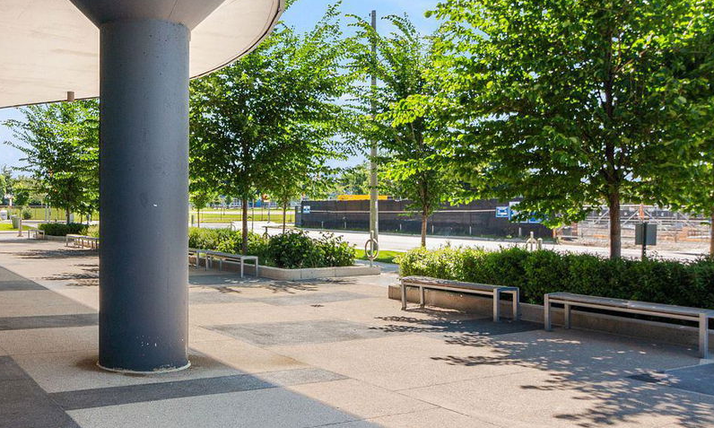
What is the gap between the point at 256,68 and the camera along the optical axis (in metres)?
18.9

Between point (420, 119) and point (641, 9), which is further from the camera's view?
point (420, 119)

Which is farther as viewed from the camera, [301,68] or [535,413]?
[301,68]

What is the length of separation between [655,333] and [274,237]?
36.6 ft

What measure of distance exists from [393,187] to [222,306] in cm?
1151

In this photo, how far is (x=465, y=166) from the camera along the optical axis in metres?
12.3

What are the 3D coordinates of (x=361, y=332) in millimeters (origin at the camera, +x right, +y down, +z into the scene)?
(16, 1603, 10783)

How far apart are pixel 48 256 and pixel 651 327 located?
19.3 meters

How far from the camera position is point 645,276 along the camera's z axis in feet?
37.3

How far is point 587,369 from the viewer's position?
878cm

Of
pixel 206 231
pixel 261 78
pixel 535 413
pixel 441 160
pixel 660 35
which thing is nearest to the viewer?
pixel 535 413

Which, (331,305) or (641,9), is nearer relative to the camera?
(641,9)

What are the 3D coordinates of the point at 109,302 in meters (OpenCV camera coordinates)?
(-2.44, 0.88, 7.43)

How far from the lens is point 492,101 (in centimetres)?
1168

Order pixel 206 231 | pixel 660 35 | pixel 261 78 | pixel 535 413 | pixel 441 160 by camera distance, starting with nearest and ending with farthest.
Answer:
pixel 535 413 < pixel 660 35 < pixel 441 160 < pixel 261 78 < pixel 206 231

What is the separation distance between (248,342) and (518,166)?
4.81 metres

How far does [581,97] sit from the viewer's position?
37.1 feet

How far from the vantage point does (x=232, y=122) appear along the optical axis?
1872 cm

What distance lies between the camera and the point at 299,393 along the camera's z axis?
702cm

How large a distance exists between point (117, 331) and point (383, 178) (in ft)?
37.9

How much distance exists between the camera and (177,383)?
7.15 metres

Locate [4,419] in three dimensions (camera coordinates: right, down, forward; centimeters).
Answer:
(-271, 159, 568)

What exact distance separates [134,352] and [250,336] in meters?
2.83
